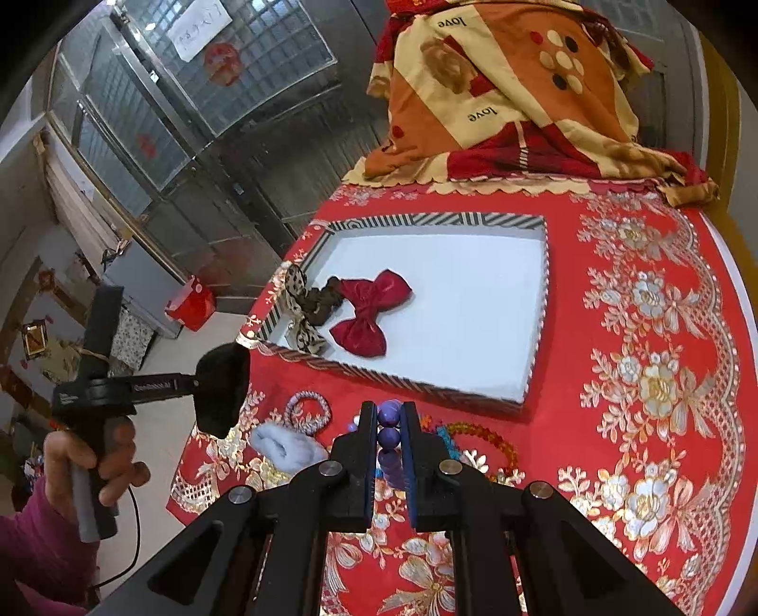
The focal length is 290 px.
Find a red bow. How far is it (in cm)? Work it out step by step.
Position in the image: (359, 334)
Edge pixels: (348, 350), (382, 271)
Apparent size = √((382 − 348)² + (350 − 271)²) = 86 px
Real size ≈ 10.3 cm
Distance = focal length × real size ÷ apparent size = 290 × 10.3 ÷ 86 = 34.7 cm
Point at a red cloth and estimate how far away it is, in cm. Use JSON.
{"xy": [572, 437], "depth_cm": 19.7}
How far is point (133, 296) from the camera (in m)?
1.951
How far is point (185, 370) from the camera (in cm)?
197.8
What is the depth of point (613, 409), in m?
0.191
